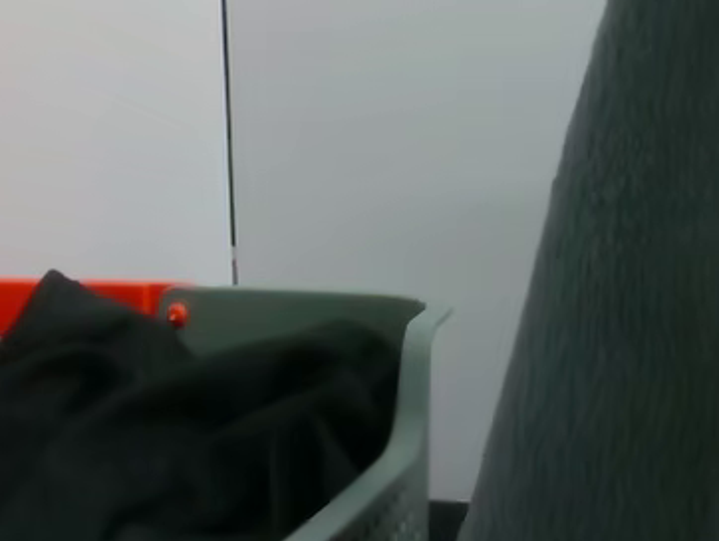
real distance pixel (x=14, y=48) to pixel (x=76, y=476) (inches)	12.9
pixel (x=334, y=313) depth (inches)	18.2
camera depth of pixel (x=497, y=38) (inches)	30.0
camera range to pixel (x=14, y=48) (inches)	24.2
